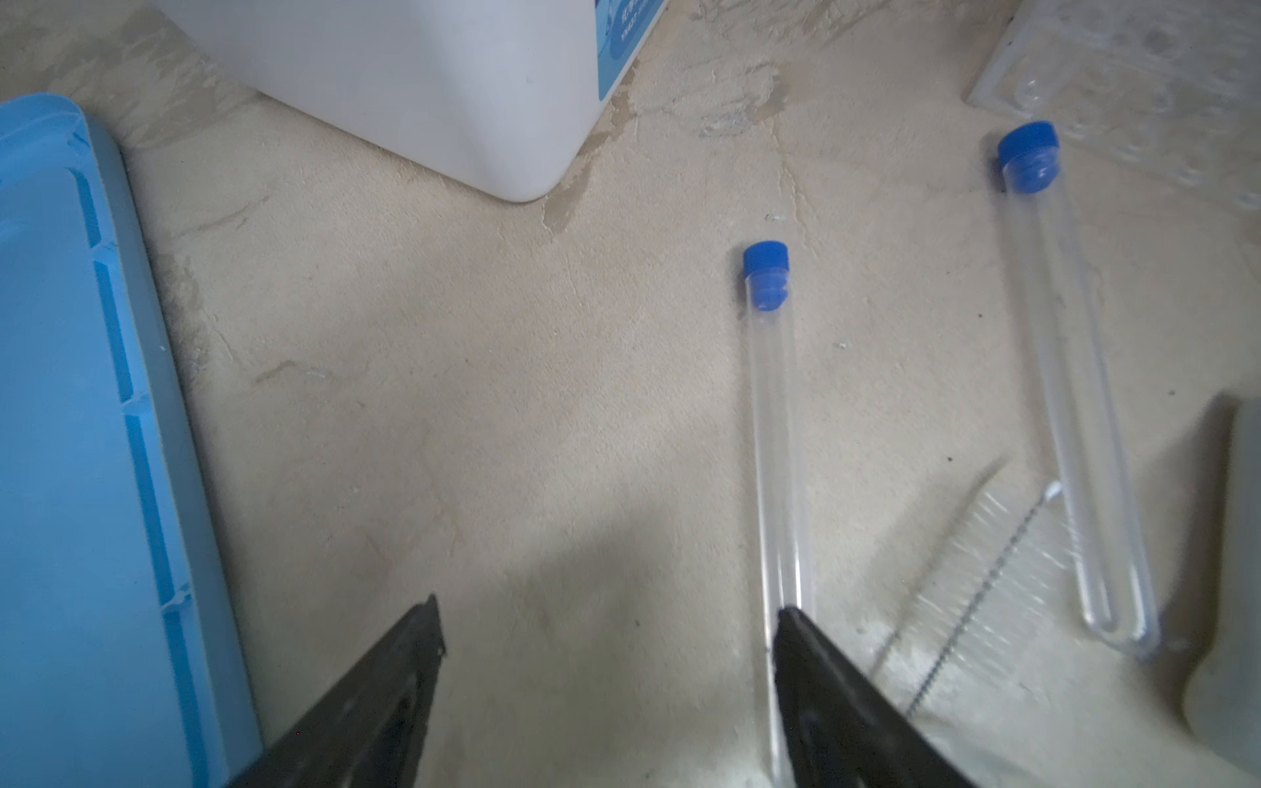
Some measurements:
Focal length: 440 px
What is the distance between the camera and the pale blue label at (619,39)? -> Around 0.167 m.
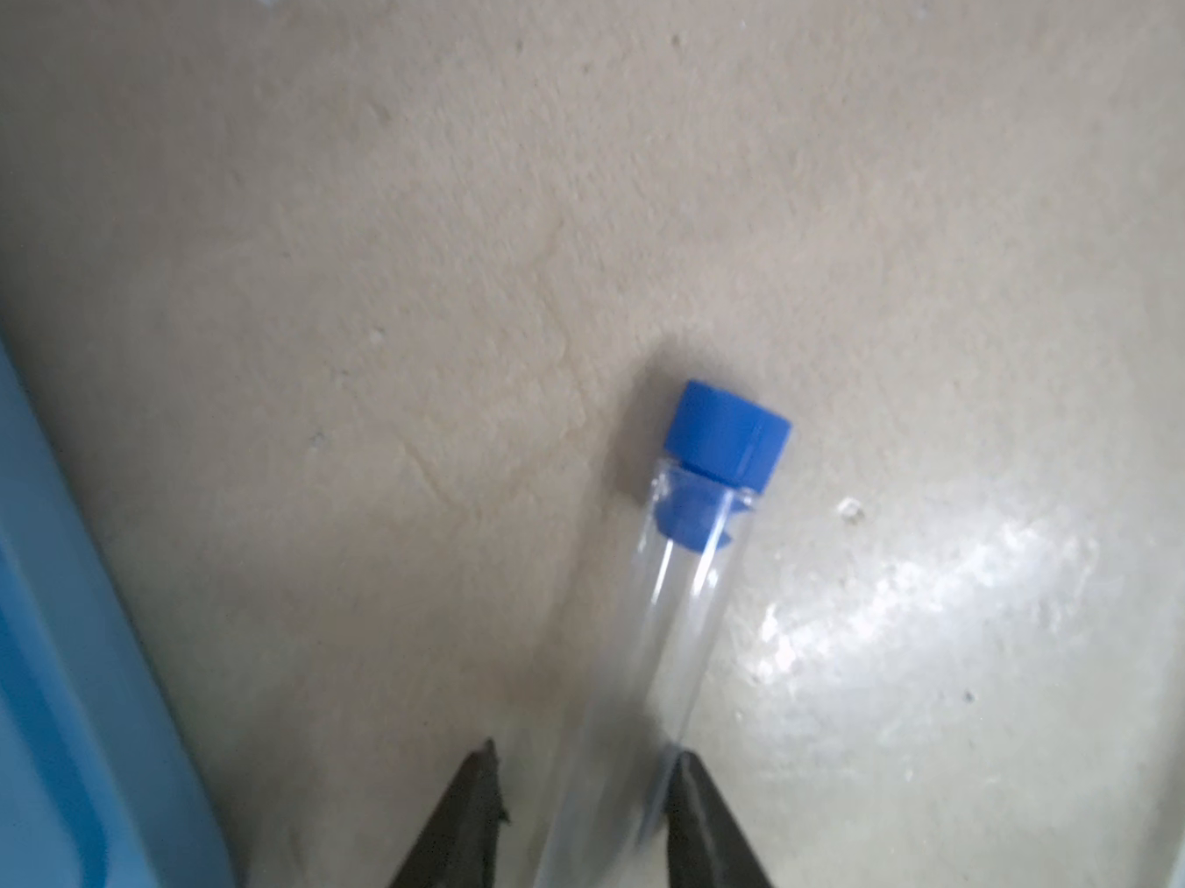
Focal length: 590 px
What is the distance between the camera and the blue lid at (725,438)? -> Around 0.082 m.
